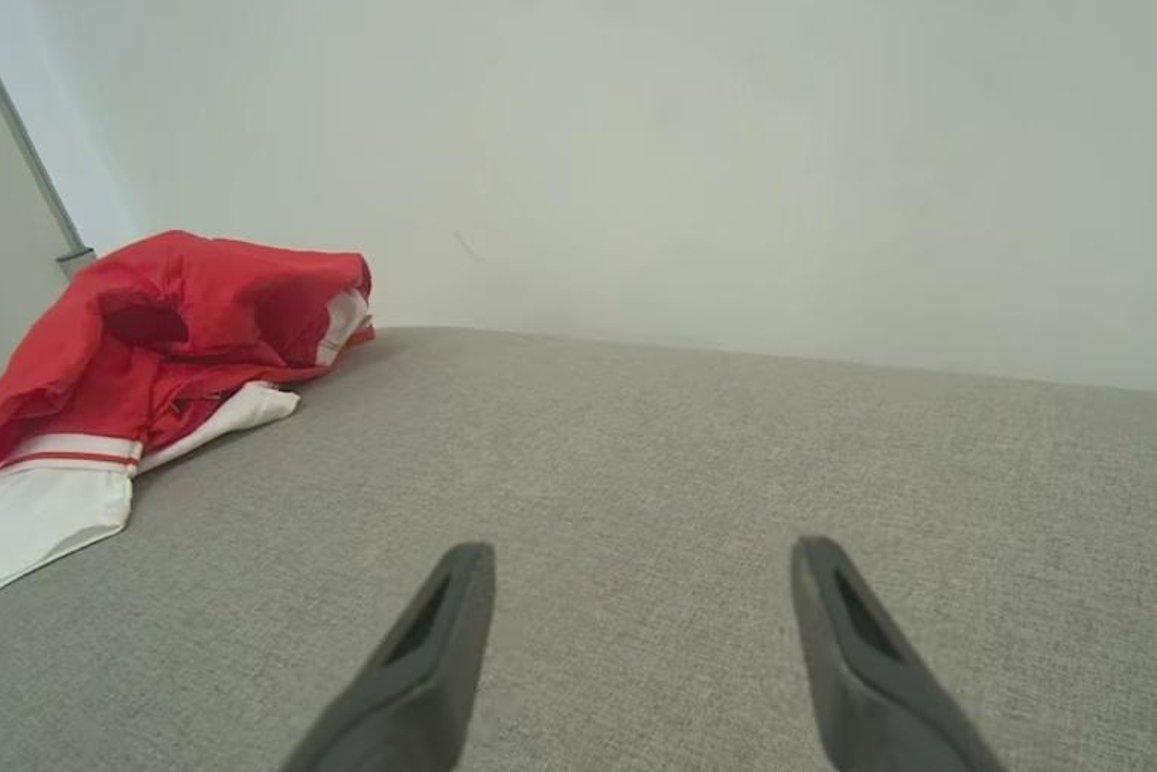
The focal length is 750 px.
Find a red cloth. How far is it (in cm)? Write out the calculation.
Position in the image: (191, 315)
Edge pixels: (99, 260), (180, 437)
Apparent size = √((180 − 99)² + (437 − 260)²) = 195 px
Actual size ≈ 10.6 cm
Distance from the camera = focal length × actual size / apparent size = 750 × 10.6 / 195 = 40.8 cm
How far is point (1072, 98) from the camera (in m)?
0.413
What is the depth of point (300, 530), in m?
0.311
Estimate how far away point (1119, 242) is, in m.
0.436
